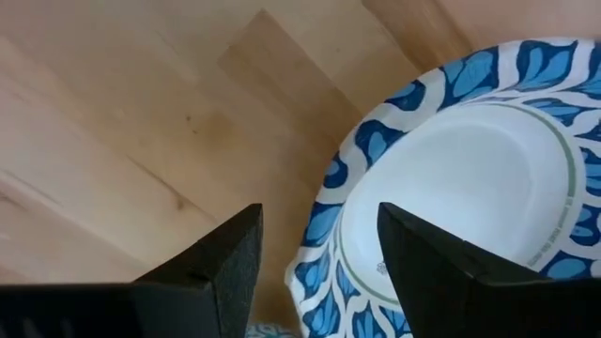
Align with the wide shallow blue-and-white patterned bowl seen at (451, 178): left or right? right
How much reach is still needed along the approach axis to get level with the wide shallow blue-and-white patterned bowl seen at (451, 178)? ~6.1 centimetres
